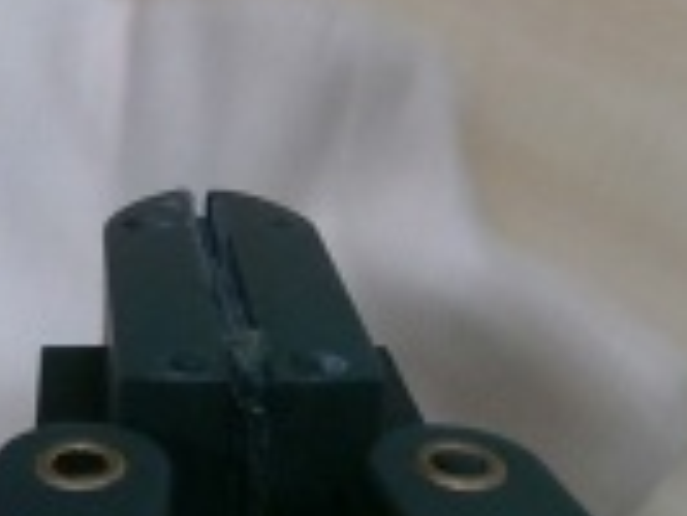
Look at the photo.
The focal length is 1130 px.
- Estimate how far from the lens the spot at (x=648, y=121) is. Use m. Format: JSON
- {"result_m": 0.175}
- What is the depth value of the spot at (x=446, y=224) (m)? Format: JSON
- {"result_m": 0.150}
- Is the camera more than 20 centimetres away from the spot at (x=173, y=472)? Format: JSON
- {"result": false}
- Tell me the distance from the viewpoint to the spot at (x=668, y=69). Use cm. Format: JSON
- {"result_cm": 18.0}
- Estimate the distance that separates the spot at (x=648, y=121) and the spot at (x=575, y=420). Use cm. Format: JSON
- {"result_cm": 6.2}
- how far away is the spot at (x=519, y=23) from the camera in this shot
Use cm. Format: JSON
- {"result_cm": 18.4}
